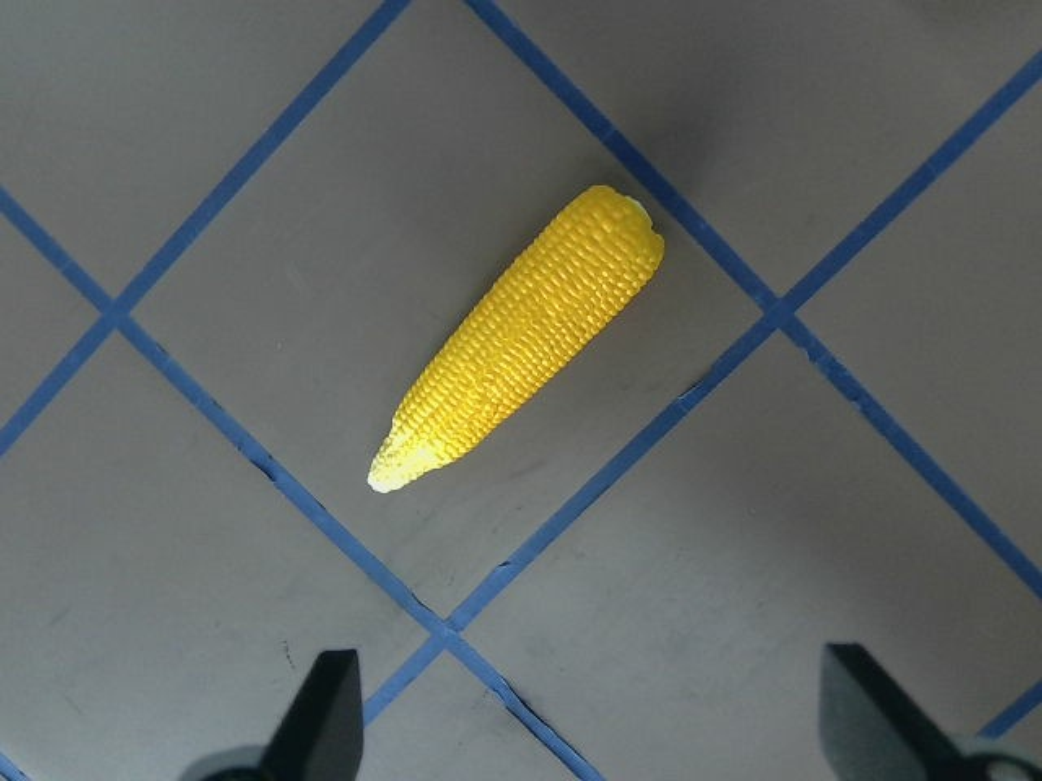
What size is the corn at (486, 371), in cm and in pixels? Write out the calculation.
Actual size ≈ 18.0 cm
Endpoints: (376, 489), (640, 208)
Size in the image = √((640 - 376)² + (489 - 208)²) = 386 px
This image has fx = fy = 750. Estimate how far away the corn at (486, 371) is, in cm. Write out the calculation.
Depth = focal length × actual size / size in the image = 750 × 18.0 / 386 = 35.0 cm
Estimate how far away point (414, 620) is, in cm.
40.0
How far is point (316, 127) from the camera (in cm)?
37.0
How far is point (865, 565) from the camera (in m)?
0.385
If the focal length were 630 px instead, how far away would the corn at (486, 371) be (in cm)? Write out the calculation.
Depth = focal length × actual size / size in the image = 630 × 18.0 / 386 = 29.4 cm
